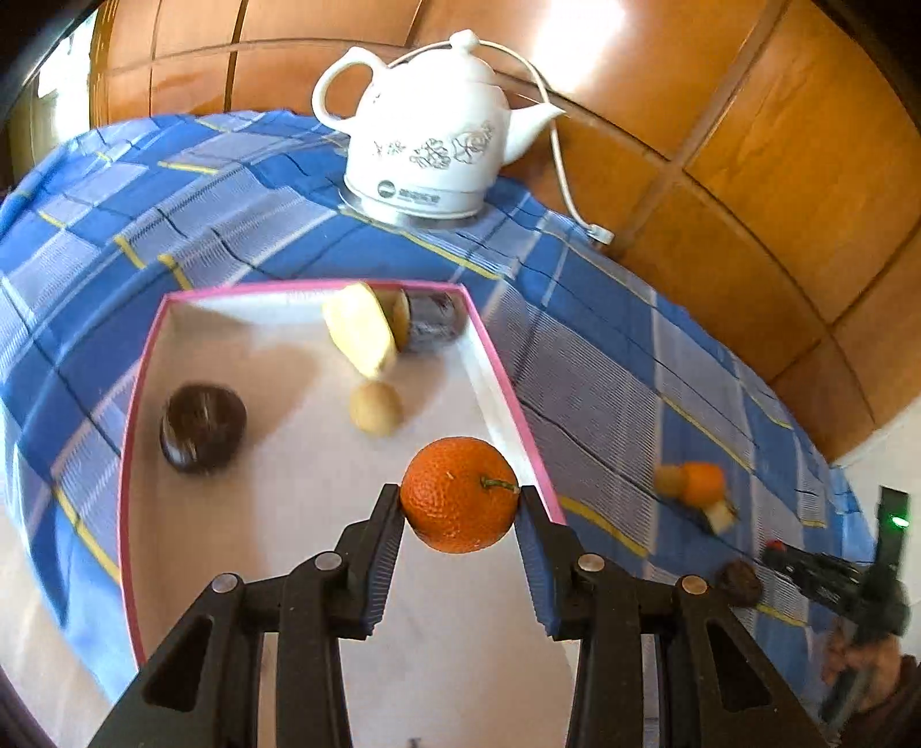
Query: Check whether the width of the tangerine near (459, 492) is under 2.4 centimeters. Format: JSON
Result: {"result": false}
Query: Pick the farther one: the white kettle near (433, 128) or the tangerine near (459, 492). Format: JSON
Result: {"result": "white kettle"}
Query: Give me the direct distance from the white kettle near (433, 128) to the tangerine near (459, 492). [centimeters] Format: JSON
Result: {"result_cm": 27.4}
